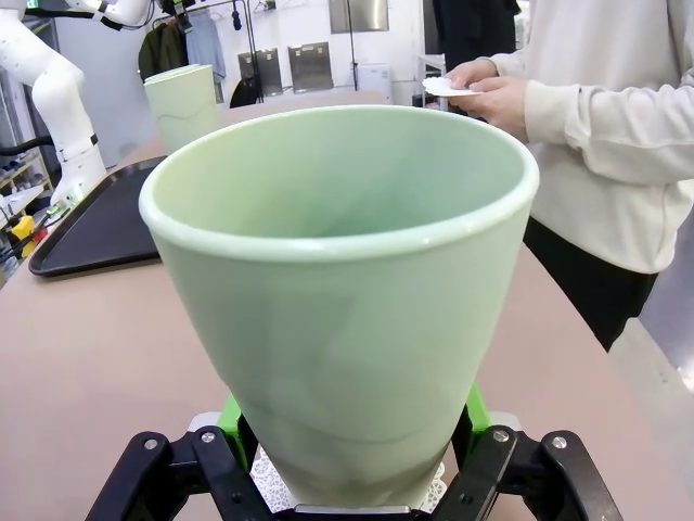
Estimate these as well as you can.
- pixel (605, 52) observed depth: 13.6 in
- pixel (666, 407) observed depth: 39.8 in
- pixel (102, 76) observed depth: 131.6 in
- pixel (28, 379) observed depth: 9.3 in
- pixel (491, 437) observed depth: 3.7 in
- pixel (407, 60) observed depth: 150.5 in
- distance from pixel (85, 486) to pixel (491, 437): 8.7 in
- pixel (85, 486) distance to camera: 6.7 in
